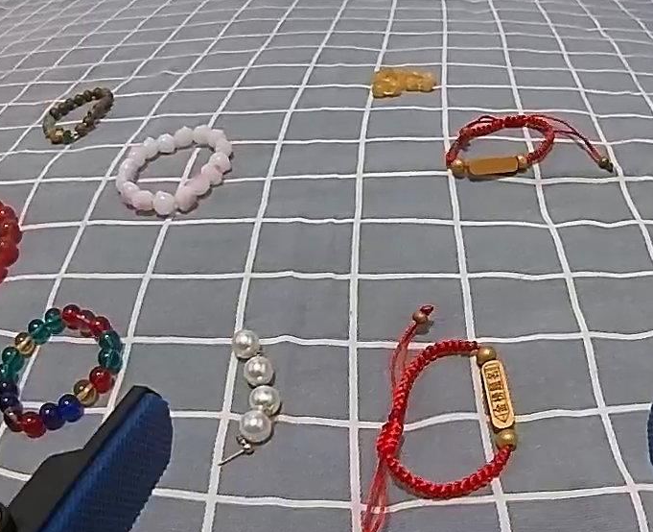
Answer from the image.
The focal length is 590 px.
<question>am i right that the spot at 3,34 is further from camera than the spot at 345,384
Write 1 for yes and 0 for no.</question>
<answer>1</answer>
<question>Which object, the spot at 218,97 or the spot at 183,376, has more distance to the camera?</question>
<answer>spot at 218,97</answer>
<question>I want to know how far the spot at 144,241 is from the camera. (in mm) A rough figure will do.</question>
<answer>292</answer>
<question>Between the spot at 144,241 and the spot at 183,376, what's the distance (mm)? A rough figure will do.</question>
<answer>88</answer>
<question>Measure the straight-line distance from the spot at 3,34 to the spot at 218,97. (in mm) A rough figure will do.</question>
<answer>383</answer>
